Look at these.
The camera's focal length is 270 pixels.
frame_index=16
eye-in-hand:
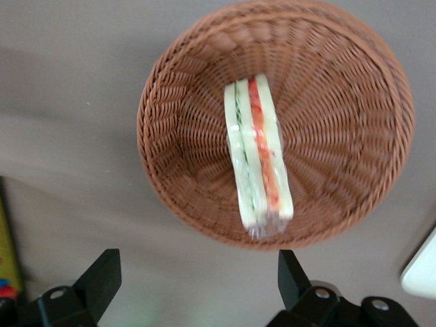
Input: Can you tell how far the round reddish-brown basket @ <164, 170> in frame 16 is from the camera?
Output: approximately 33.6 centimetres
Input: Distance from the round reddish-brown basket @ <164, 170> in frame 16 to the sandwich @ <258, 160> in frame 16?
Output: approximately 13.3 centimetres
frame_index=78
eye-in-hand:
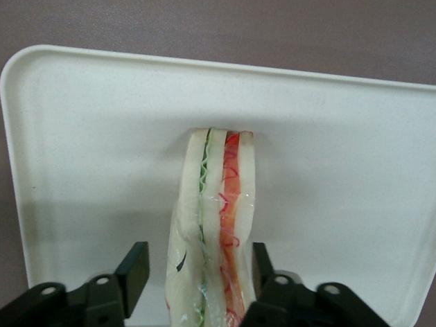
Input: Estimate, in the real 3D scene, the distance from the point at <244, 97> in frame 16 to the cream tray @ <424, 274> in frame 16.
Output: approximately 40.6 centimetres
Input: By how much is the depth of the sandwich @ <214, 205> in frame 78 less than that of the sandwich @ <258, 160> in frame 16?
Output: 8.6 centimetres
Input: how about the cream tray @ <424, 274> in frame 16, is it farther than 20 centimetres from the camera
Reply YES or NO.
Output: YES
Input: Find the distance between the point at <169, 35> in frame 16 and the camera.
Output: approximately 30.2 centimetres
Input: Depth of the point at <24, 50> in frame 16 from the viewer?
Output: approximately 32.8 centimetres
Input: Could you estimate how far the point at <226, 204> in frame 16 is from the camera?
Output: approximately 37.9 centimetres
